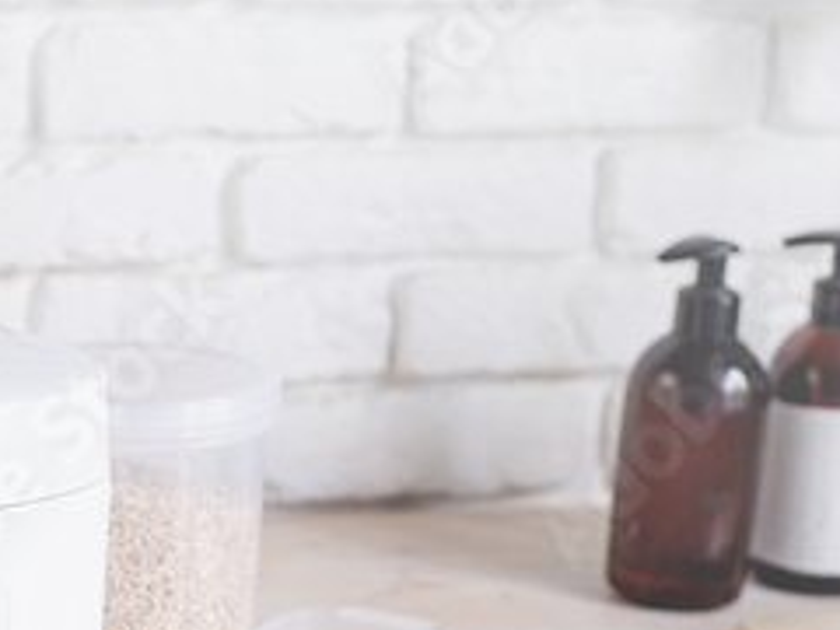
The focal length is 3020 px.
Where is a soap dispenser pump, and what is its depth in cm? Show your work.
Position in the image: (691, 449)
Edge pixels: (673, 607), (715, 239)
Size in the image = √((715 - 673)² + (607 - 239)²) = 370 px
Actual size ≈ 19.1 cm
Distance = focal length · actual size / size in the image = 3020 · 19.1 / 370 = 155.9 cm
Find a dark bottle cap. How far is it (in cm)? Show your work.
Position in the image: (705, 292)
Edge pixels: (701, 236), (712, 337)
Size in the image = √((712 - 701)² + (337 - 236)²) = 102 px
Actual size ≈ 5.2 cm
Distance = focal length · actual size / size in the image = 3020 · 5.2 / 102 = 154.0 cm
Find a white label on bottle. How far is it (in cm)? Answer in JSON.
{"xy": [827, 491], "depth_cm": 158.8}
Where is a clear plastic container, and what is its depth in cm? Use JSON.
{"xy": [180, 565], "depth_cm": 133.5}
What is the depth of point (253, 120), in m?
1.650
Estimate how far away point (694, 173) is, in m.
1.716
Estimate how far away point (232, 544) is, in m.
1.354
